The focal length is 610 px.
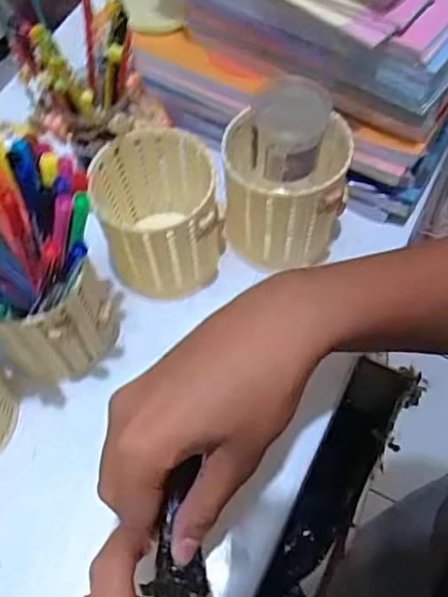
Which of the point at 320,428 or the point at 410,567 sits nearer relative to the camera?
the point at 320,428

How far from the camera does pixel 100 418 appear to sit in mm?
425

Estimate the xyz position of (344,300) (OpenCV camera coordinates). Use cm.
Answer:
(5.8, 0.1, 30.3)

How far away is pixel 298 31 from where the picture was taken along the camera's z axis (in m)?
0.418

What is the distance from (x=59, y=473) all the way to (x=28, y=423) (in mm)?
43

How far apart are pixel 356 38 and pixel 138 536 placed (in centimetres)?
31.5

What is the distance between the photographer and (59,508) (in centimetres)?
39.9

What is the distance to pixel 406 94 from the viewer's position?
1.321 ft

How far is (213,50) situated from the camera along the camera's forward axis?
0.487 meters

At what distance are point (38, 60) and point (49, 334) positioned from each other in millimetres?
169

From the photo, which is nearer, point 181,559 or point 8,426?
point 181,559

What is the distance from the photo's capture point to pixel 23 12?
180.4 cm

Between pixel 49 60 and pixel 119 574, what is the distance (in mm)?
291

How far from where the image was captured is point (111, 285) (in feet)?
1.545

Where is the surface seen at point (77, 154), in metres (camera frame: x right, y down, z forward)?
(-0.105, -0.102, 0.422)

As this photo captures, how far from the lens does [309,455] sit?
0.408 meters

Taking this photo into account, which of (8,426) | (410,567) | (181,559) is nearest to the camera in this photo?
(181,559)

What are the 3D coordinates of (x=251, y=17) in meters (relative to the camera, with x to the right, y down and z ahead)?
(0.019, -0.203, 0.436)

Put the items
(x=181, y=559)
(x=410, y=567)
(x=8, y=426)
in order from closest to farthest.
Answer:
(x=181, y=559), (x=8, y=426), (x=410, y=567)

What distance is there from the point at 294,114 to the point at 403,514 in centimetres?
52.4

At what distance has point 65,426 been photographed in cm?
42.1
